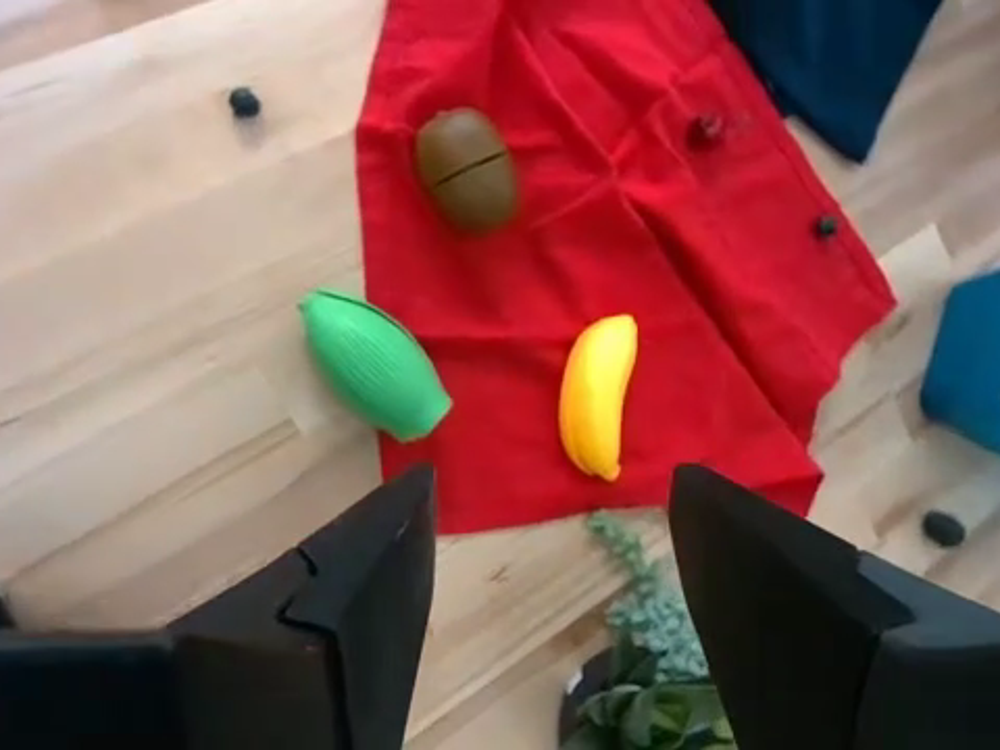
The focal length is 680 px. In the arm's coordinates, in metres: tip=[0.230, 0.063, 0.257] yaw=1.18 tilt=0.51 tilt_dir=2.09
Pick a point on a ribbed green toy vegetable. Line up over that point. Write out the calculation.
Ribbed green toy vegetable: pixel (371, 361)
Where the gripper would land: (364, 439)
Gap right in the image ≈ -0.002 m
Gap up in the image ≈ 0.039 m
Image right, in the arm's axes = (cos(yaw), sin(yaw)) = (cos(1.18), sin(1.18)) = (0.381, 0.925)
Image up, in the arm's axes = (-sin(yaw), cos(yaw)) = (-0.925, 0.381)
Move = gap right * image right + gap up * image up = -0.002 * (0.381, 0.925) + 0.039 * (-0.925, 0.381) = (-0.037, 0.013) m
Goal = tip + move = (0.230, 0.063) + (-0.037, 0.013) = (0.193, 0.076) m
Distance to move = sqrt((-0.037)^2 + 0.013^2) = 0.039 m
Lined up to begin with (within 0.02 m)? 0.039 >= 0.02, so no
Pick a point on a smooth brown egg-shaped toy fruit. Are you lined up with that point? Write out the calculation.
Smooth brown egg-shaped toy fruit: pixel (465, 163)
Where the gripper would land: (364, 439)
Gap right in the image ≈ 0.044 m
Gap up in the image ≈ 0.142 m
Image right, in the arm's axes = (cos(yaw), sin(yaw)) = (cos(1.18), sin(1.18)) = (0.381, 0.925)
Image up, in the arm's axes = (-sin(yaw), cos(yaw)) = (-0.925, 0.381)
Move = gap right * image right + gap up * image up = 0.044 * (0.381, 0.925) + 0.142 * (-0.925, 0.381) = (-0.115, 0.095) m
Goal = tip + move = (0.230, 0.063) + (-0.115, 0.095) = (0.115, 0.158) m
Distance to move = sqrt((-0.115)^2 + 0.095^2) = 0.149 m
Lined up (within 0.02 m)? 0.149 >= 0.02, so no
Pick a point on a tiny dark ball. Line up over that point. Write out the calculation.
Tiny dark ball: pixel (242, 101)
Where the gripper would land: (364, 439)
Gap right in the image ≈ -0.065 m
Gap up in the image ≈ 0.176 m
Image right, in the arm's axes = (cos(yaw), sin(yaw)) = (cos(1.18), sin(1.18)) = (0.381, 0.925)
Image up, in the arm's axes = (-sin(yaw), cos(yaw)) = (-0.925, 0.381)
Move = gap right * image right + gap up * image up = -0.065 * (0.381, 0.925) + 0.176 * (-0.925, 0.381) = (-0.188, 0.007) m
Goal = tip + move = (0.230, 0.063) + (-0.188, 0.007) = (0.042, 0.070) m
Distance to move = sqrt((-0.188)^2 + 0.007^2) = 0.188 m
Lined up to begin with (within 0.02 m)? 0.188 >= 0.02, so no
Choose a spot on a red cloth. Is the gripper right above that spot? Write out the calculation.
Red cloth: pixel (663, 236)
Where the gripper would land: (364, 439)
Gap right in the image ≈ 0.179 m
Gap up in the image ≈ 0.122 m
Image right, in the arm's axes = (cos(yaw), sin(yaw)) = (cos(1.18), sin(1.18)) = (0.381, 0.925)
Image up, in the arm's axes = (-sin(yaw), cos(yaw)) = (-0.925, 0.381)
Move = gap right * image right + gap up * image up = 0.179 * (0.381, 0.925) + 0.122 * (-0.925, 0.381) = (-0.045, 0.212) m
Goal = tip + move = (0.230, 0.063) + (-0.045, 0.212) = (0.185, 0.275) m
Distance to move = sqrt((-0.045)^2 + 0.212^2) = 0.217 m
Lined up (within 0.02 m)? 0.217 >= 0.02, so no
